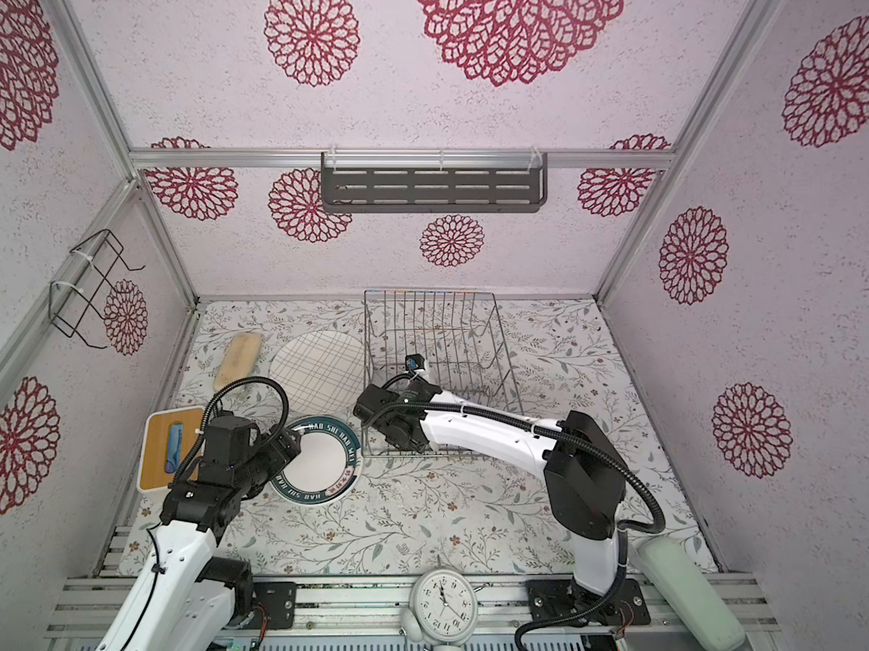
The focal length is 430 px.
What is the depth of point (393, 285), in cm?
125.5
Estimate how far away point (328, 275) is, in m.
1.224
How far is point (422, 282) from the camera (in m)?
1.250
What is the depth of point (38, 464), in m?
0.718
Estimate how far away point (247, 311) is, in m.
1.210
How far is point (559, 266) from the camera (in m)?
1.225
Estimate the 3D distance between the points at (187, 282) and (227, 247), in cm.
17.2
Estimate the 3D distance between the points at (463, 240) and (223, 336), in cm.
68.5
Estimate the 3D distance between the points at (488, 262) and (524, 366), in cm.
30.9
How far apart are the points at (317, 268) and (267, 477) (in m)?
0.649
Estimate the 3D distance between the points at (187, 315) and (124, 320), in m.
0.303
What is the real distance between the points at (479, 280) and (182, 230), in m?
0.807
